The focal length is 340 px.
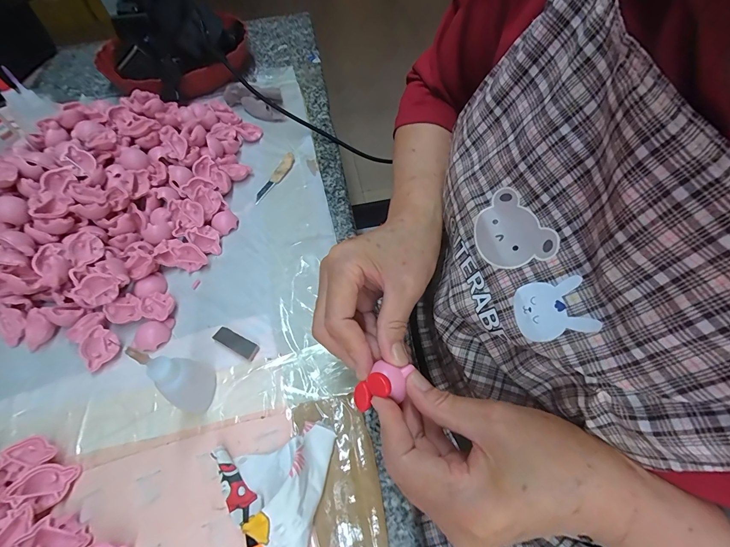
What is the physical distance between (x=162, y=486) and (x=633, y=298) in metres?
0.32

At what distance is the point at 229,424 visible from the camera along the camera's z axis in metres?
0.26

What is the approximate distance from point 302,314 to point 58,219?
262 millimetres

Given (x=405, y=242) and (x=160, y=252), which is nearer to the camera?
(x=405, y=242)

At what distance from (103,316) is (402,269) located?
282mm

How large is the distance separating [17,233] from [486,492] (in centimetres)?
43.6

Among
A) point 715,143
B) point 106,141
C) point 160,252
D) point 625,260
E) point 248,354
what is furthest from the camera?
point 106,141

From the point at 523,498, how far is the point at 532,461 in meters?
0.02

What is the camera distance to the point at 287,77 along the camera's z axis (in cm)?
58.4

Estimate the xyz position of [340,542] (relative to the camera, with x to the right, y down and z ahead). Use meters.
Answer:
(-0.016, 0.176, 0.221)

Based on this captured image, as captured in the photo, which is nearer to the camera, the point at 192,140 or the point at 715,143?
the point at 715,143

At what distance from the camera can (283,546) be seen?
206 millimetres

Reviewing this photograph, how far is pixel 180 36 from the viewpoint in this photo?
540 mm

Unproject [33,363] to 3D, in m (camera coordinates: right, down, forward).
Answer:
(-0.300, 0.082, 0.306)

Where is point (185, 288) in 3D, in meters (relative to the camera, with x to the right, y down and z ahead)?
(-0.180, 0.015, 0.339)

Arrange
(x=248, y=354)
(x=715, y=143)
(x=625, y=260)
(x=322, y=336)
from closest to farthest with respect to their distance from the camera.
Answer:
(x=715, y=143)
(x=625, y=260)
(x=322, y=336)
(x=248, y=354)

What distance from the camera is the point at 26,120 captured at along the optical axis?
0.53m

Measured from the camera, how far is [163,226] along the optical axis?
13.87 inches

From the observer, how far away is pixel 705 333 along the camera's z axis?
129mm

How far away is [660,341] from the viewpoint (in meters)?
0.14

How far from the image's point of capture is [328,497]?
0.23m

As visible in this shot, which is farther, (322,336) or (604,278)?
(322,336)

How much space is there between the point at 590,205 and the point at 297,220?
0.938 ft
